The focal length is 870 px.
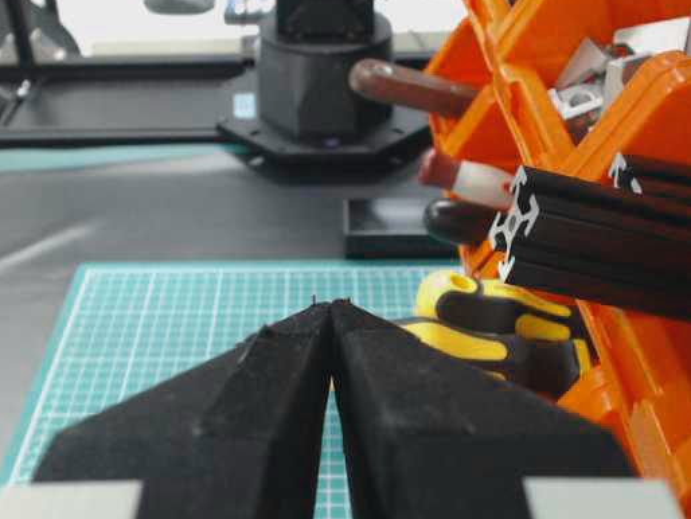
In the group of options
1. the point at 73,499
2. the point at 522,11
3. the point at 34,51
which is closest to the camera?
the point at 73,499

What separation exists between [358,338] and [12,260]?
53.7cm

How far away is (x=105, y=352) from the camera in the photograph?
530mm

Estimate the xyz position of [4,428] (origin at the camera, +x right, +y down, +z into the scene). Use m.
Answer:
(-0.191, 0.094, 0.479)

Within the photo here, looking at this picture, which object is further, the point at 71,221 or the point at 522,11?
the point at 71,221

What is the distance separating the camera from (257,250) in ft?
2.025

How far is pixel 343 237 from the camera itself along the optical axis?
24.62 inches

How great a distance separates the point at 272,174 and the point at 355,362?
59.1 cm

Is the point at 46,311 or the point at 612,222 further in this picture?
the point at 46,311

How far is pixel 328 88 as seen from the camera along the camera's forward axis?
684 millimetres

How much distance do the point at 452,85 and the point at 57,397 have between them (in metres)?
0.286

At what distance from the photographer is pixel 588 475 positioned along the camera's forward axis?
0.081 metres

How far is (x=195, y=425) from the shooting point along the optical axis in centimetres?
8.4

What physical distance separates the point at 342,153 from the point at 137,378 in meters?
0.268

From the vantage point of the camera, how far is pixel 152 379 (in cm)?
51.0

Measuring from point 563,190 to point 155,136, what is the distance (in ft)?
1.976

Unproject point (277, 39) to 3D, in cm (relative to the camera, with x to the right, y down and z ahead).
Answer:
(-5.2, -16.8, 67.6)

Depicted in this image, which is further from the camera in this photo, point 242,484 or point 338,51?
point 338,51

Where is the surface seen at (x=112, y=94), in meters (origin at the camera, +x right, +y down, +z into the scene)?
(-0.221, -0.156, 0.829)

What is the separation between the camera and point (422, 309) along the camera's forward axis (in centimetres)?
31.7

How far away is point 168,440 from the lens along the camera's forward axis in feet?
0.264

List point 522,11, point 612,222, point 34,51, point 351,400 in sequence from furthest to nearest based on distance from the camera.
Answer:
point 34,51, point 522,11, point 612,222, point 351,400

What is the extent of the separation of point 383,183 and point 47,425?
324mm
